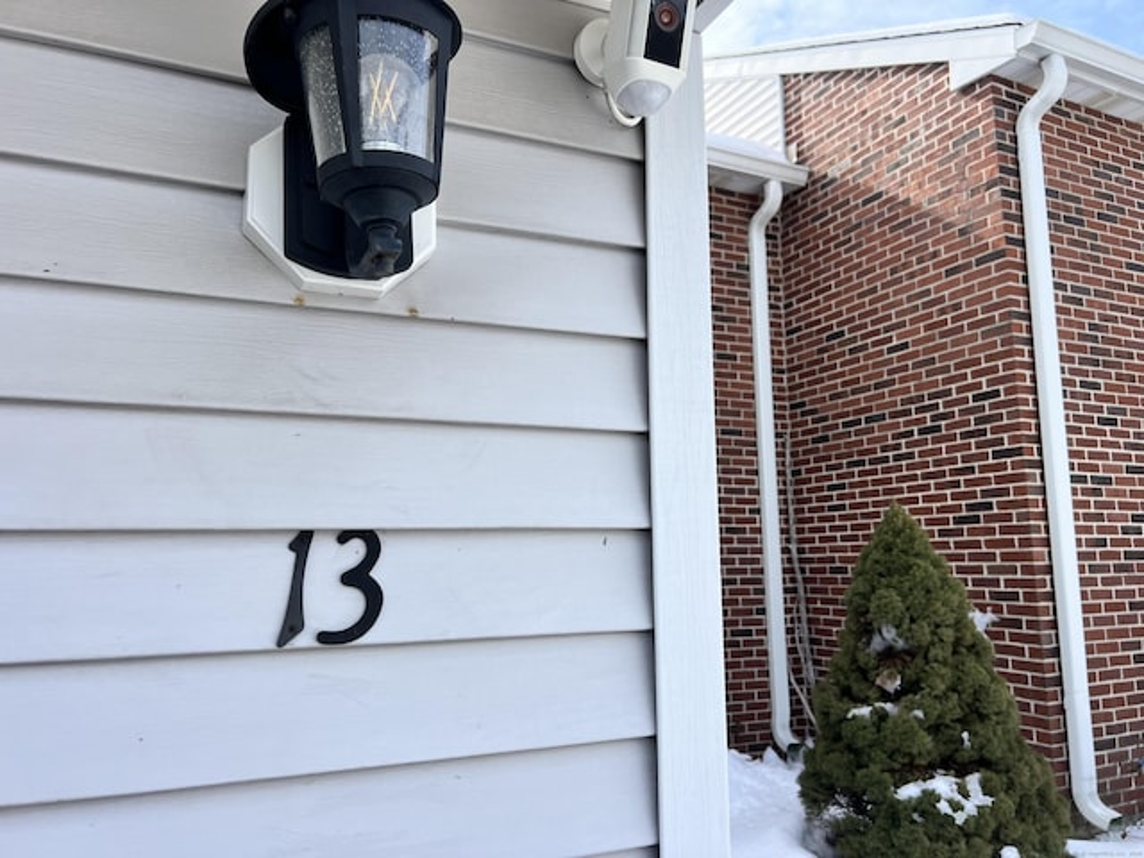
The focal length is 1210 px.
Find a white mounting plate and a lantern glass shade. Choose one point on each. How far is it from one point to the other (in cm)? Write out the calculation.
White mounting plate: pixel (274, 229), depth ≈ 108.7 cm
Lantern glass shade: pixel (397, 86), depth ≈ 102.7 cm
Difference across the image ≈ 16.4 cm
Depth difference = 108.7 - 102.7 = 6.0 cm
Distance = √(difference across the image² + depth difference²) = √(16.4² + 6.0²) = 17.5 cm
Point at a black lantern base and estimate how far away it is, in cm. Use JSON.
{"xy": [329, 222], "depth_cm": 110.0}
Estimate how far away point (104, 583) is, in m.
1.033
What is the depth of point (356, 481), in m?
1.101
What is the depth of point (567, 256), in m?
1.194
